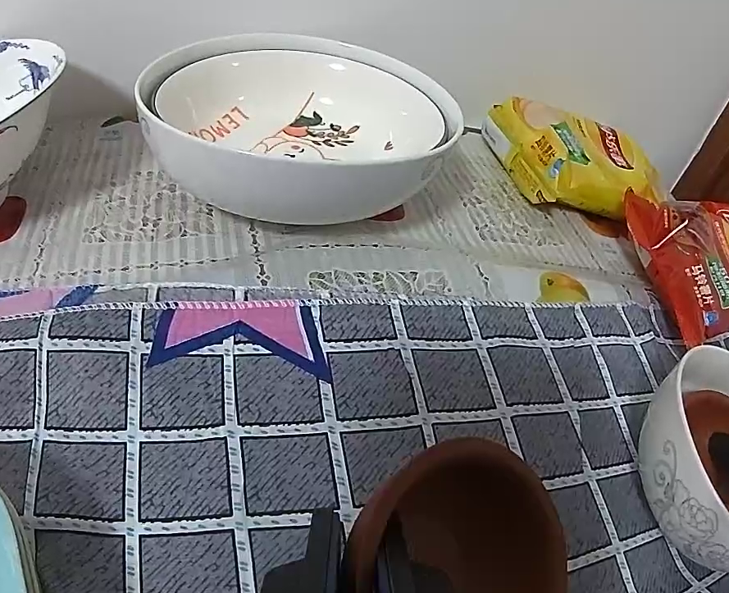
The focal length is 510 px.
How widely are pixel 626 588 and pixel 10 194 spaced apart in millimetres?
418

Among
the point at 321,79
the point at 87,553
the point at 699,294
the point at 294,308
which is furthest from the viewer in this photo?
the point at 321,79

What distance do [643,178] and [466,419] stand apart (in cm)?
31.1

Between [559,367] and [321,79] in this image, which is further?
[321,79]

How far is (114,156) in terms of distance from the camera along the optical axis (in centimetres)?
31.3

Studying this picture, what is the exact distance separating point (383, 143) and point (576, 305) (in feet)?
0.550

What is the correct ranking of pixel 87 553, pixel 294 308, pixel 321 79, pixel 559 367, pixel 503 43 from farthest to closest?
pixel 503 43, pixel 321 79, pixel 559 367, pixel 294 308, pixel 87 553

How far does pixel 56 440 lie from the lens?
0.559 feet

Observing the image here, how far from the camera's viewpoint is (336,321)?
0.239m

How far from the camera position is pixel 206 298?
8.92 inches

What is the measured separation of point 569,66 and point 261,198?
1.173ft

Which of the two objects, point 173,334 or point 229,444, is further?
point 173,334

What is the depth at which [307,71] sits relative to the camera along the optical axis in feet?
1.155

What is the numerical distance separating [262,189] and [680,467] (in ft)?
0.745

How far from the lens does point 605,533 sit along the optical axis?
199mm

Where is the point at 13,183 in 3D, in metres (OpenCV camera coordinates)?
(-0.233, -0.089, 0.278)

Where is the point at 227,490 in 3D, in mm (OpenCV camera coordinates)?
(-52, 72, 176)

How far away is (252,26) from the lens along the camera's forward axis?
1.116 feet

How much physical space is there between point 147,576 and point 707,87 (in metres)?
0.682

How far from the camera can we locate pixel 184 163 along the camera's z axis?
0.233 meters

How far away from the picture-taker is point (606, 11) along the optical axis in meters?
0.385

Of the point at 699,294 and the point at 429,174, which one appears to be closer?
the point at 429,174

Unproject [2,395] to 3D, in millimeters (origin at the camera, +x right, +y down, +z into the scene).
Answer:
(-150, 34, 168)
